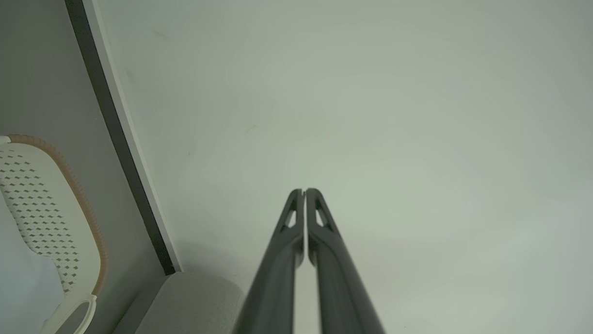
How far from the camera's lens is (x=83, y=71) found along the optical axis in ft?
1.735

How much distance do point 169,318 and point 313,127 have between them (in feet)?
1.965

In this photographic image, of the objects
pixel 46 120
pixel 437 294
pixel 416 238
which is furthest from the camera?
pixel 437 294

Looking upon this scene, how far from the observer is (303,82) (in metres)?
0.548

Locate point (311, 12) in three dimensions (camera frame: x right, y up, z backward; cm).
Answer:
(3.0, 31.5, -48.9)

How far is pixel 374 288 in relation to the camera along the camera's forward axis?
847 mm

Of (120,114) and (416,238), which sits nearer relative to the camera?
(120,114)

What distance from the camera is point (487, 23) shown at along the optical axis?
487 millimetres

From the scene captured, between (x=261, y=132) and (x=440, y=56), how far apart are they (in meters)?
0.442

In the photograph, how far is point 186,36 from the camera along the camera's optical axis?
1.684 feet

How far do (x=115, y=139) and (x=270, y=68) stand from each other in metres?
0.448

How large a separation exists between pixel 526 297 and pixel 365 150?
3.082 feet

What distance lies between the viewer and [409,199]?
68.0 cm

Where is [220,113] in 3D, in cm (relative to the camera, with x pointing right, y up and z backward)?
(-18.5, 13.1, -58.5)

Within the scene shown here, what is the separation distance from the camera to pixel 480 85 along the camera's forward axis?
54.2cm

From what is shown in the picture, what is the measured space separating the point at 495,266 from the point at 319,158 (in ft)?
2.479

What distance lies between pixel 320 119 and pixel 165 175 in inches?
17.97

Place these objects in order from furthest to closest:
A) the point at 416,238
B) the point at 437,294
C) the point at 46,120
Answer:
the point at 437,294
the point at 416,238
the point at 46,120

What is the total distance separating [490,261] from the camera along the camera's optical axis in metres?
0.777

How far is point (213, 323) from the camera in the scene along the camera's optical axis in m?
0.574

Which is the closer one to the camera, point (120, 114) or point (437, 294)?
point (120, 114)

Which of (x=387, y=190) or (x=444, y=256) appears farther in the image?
(x=444, y=256)

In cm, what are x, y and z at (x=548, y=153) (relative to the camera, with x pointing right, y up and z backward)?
(67.9, 3.7, -60.1)
